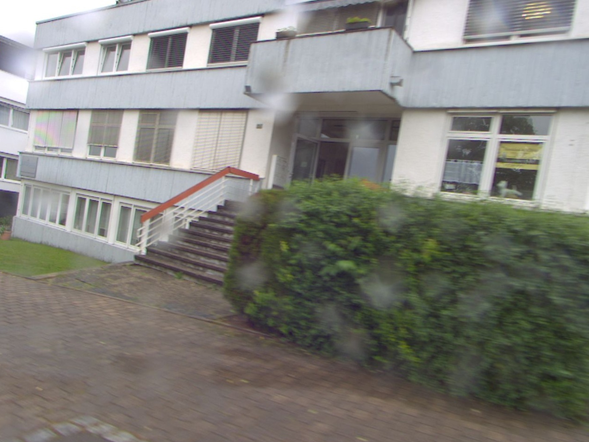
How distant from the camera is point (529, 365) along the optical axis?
15.6ft

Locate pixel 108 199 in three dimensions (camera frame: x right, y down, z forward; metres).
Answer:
(-7.35, -0.79, 17.87)

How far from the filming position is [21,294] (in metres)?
7.02

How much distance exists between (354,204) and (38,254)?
13.5 meters

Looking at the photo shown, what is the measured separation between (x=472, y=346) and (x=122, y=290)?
5879mm

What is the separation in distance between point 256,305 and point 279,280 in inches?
18.9

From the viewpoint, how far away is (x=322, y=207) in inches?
233

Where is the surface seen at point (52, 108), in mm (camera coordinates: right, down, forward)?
(-10981, -4913, 20591)

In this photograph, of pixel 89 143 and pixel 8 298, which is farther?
pixel 89 143

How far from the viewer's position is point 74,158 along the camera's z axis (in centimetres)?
1953

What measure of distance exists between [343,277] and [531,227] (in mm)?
2130

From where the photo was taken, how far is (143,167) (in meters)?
16.6

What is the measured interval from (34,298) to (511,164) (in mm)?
9605

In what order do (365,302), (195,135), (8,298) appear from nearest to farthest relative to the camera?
1. (365,302)
2. (8,298)
3. (195,135)

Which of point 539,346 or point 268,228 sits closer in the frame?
point 539,346

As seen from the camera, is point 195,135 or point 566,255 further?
point 195,135

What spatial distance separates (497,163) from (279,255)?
21.4 ft

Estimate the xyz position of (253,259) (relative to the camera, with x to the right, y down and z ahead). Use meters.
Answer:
(-0.59, 0.52, 6.52)

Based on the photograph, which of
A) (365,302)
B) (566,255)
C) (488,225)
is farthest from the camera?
(365,302)

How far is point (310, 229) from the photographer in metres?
5.92

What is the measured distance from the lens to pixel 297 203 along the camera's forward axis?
613cm

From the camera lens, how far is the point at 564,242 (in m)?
4.79

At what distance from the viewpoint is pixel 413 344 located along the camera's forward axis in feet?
17.3
